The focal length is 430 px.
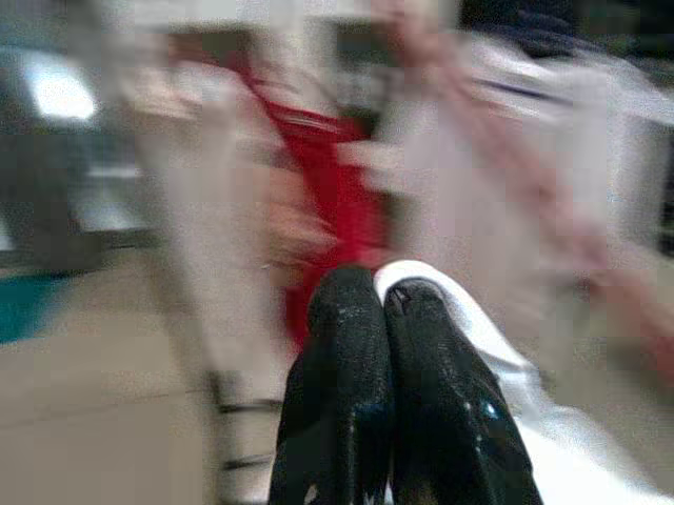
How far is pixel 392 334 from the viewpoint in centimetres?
7.3

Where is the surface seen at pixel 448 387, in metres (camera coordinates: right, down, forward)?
(0.015, 0.019, 0.060)

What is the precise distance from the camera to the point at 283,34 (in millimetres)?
923

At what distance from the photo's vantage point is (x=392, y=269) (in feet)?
0.302

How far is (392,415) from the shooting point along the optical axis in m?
0.061

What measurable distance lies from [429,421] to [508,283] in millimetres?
786

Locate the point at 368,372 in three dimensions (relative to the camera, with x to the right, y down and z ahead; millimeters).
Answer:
(4, 17, 61)

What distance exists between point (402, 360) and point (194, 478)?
95.8 centimetres

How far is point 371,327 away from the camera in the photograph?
2.72 inches

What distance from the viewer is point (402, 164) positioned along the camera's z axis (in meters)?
0.782

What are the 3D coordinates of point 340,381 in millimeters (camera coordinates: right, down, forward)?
(0, 18, 60)

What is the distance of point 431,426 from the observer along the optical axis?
5.9cm

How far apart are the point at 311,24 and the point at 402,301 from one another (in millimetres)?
991

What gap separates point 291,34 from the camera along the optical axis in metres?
0.927

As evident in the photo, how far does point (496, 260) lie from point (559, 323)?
0.184 meters

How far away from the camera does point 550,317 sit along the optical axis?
2.594ft
